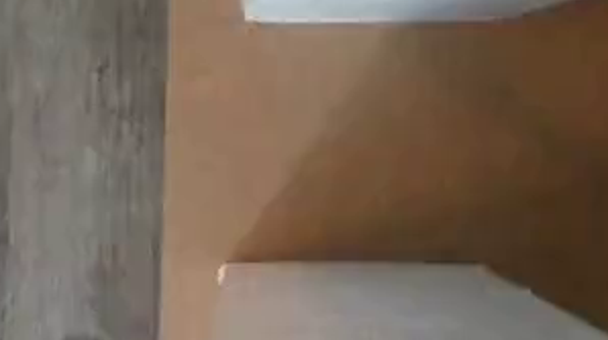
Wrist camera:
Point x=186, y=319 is 0.0 inches above the shelf.
